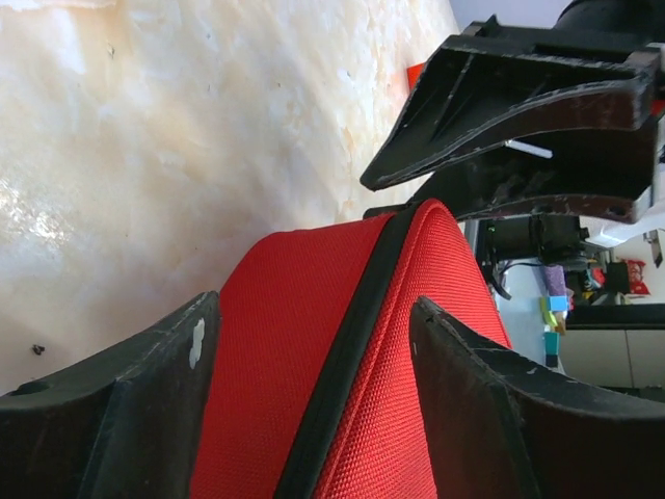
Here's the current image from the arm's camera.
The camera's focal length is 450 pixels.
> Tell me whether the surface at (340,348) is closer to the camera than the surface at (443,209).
Yes.
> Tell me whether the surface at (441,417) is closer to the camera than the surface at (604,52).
Yes.
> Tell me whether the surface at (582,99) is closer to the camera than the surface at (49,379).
No.
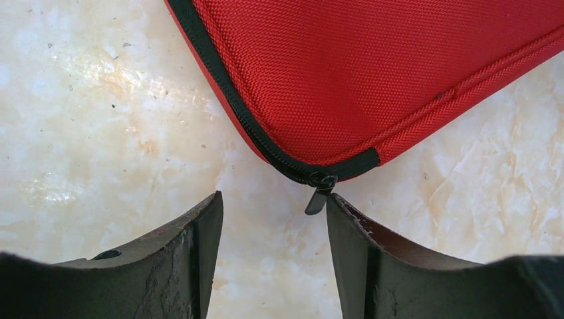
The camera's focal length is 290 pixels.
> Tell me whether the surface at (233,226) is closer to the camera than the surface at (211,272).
No.
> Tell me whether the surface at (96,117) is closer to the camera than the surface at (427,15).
No.
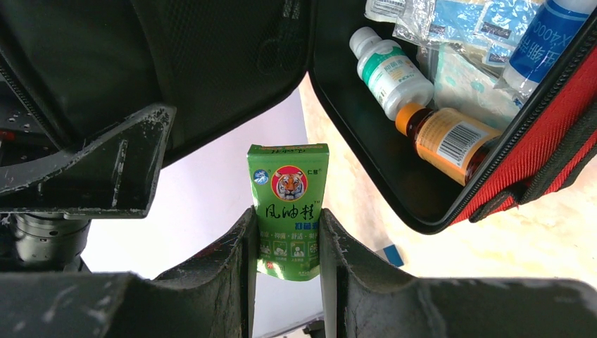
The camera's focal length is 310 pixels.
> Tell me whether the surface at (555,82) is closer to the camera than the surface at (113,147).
Yes.
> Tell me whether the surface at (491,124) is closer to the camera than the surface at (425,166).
Yes.
